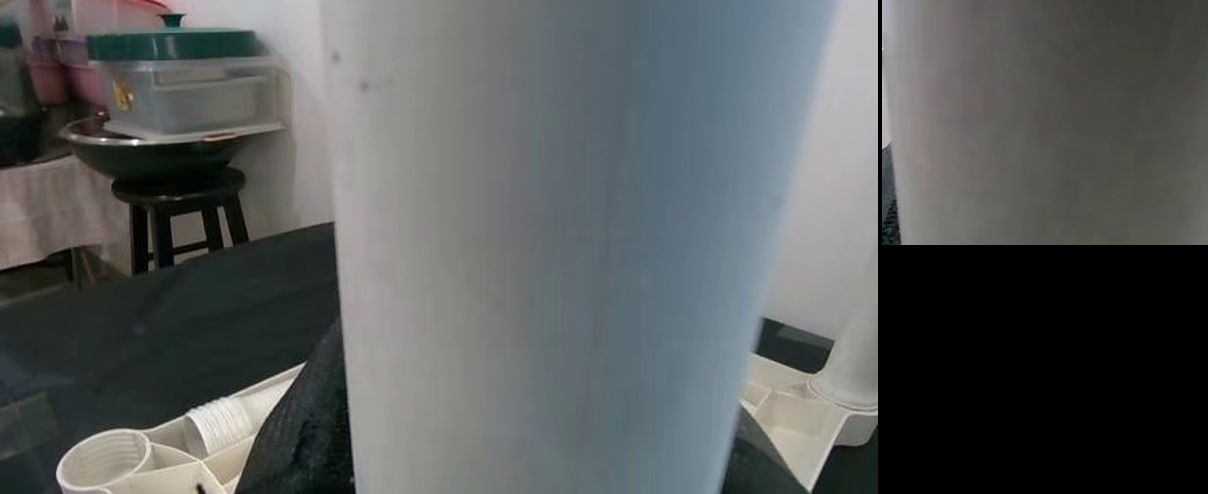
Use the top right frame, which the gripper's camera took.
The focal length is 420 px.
Question: depth from camera for the point at (1037, 177)
[A] 17.6 cm
[B] 2.8 cm
[C] 9.6 cm
[D] 5.2 cm
Answer: [D]

Question: How far away does the point at (910, 102) sit from the point where this was shot?
[A] 1.8 cm
[B] 1.1 cm
[C] 5.2 cm
[D] 3.1 cm
Answer: [C]

Question: Tell me the distance from the camera to the point at (1064, 222).
[A] 1.3 cm
[B] 11.4 cm
[C] 2.7 cm
[D] 5.6 cm
Answer: [D]

Question: At what distance from the camera does the point at (951, 84) appear?
[A] 9.4 cm
[B] 4.8 cm
Answer: [B]

Question: Does the leg at (1085, 71) sit beyond the 2.6 cm mark from the camera?
[A] Yes
[B] No
Answer: [A]

Question: Determine the distance from the leg at (1085, 71) to the point at (977, 9).
[A] 1.4 cm
[B] 2.5 cm
Answer: [A]

